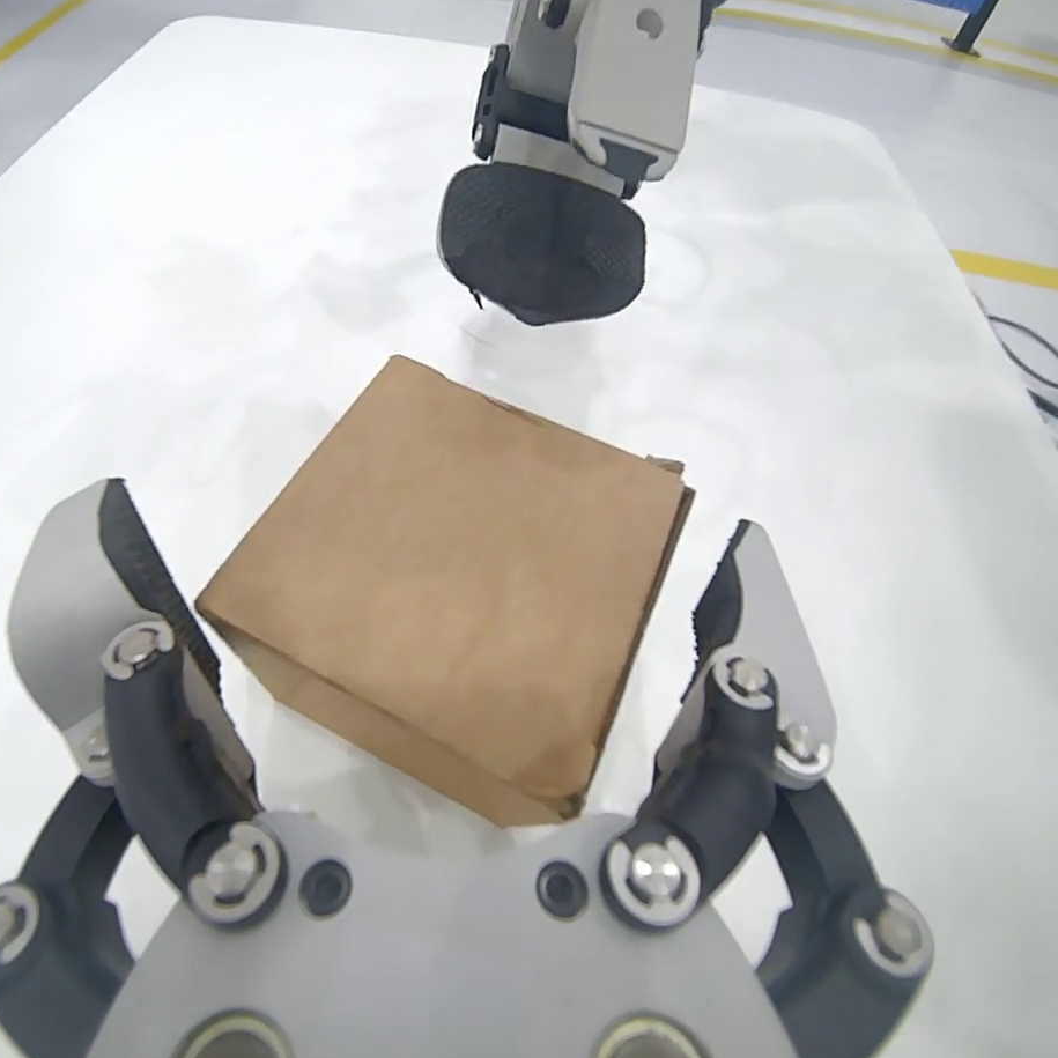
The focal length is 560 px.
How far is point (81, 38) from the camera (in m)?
1.886
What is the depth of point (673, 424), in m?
0.246
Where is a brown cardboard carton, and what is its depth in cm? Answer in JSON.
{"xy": [445, 589], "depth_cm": 11.0}
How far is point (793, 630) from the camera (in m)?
0.092
